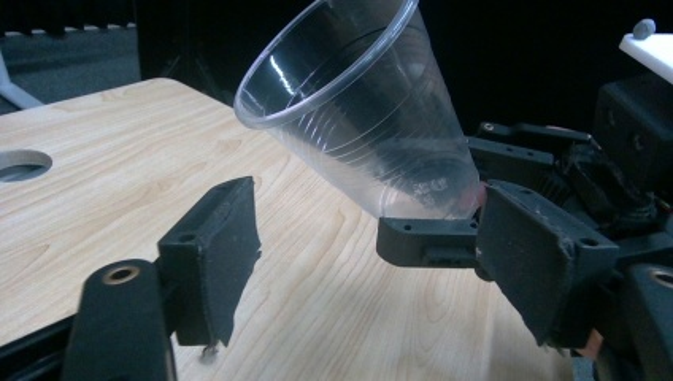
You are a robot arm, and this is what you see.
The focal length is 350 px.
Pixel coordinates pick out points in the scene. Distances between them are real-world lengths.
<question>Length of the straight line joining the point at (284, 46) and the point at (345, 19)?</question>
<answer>about 2.5 cm</answer>
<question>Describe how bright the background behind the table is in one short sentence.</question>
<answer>The background is very dark, almost black in places.</answer>
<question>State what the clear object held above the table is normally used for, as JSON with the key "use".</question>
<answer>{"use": "holding drinks"}</answer>
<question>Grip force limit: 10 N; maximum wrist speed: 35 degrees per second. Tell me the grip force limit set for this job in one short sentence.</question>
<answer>The grip force limit is 10 N.</answer>
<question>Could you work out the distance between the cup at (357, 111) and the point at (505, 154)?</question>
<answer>about 11.1 cm</answer>
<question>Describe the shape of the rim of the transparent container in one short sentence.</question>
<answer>The rim is round.</answer>
